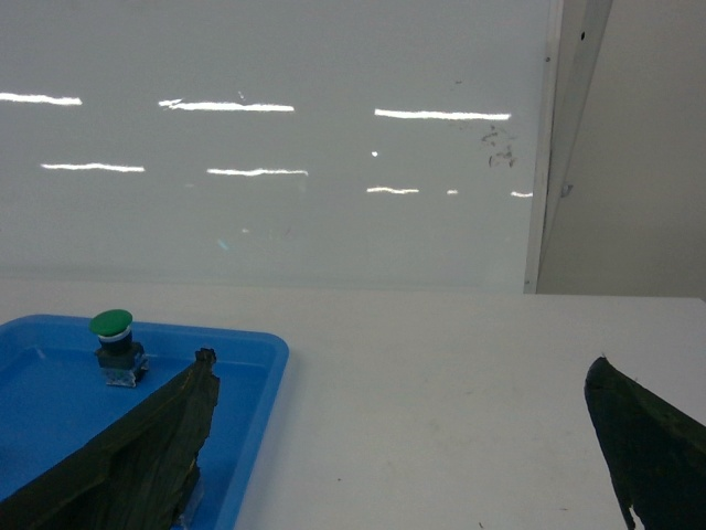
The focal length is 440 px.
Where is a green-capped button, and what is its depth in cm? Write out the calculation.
Pixel: (111, 322)
Edge pixels: (89, 322), (130, 322)
Size in the image = 130 - 89 = 41 px
Real size ≈ 3.8 cm
Depth = focal length · real size / size in the image = 440 · 3.8 / 41 = 40.8 cm
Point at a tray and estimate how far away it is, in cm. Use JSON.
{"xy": [50, 364], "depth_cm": 47.5}
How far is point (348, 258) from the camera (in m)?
0.66
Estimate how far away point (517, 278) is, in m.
0.67
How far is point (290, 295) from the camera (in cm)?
62.4
